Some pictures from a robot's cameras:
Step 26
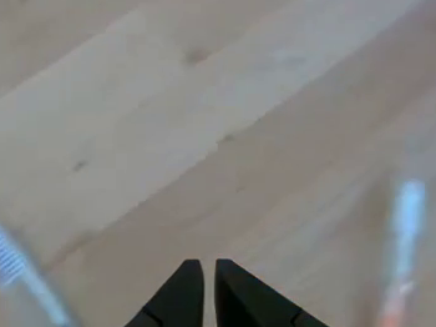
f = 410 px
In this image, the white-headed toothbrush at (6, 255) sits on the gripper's left.
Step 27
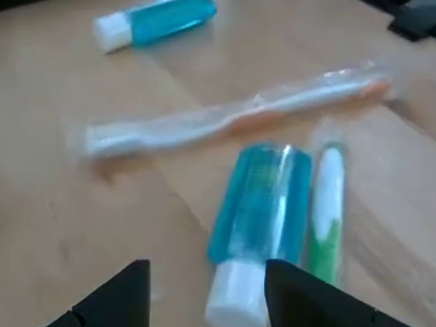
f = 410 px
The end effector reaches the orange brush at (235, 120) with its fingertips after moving 2.6 centimeters to the right, 2.2 centimeters up and 13.0 centimeters forward.
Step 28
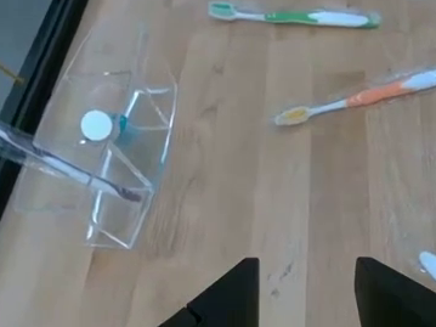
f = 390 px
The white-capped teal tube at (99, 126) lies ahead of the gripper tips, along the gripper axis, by 19.6 centimeters.
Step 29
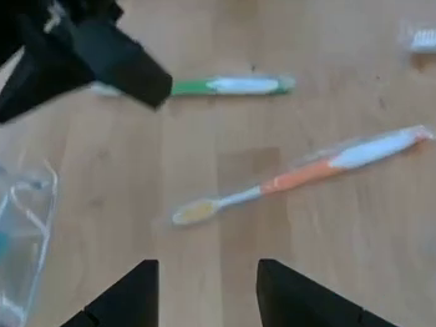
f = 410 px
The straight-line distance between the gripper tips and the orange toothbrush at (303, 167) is 20.3 centimeters.
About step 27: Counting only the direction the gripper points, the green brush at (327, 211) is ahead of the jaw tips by 7.0 centimeters.
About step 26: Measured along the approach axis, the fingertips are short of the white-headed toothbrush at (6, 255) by 10.0 centimeters.
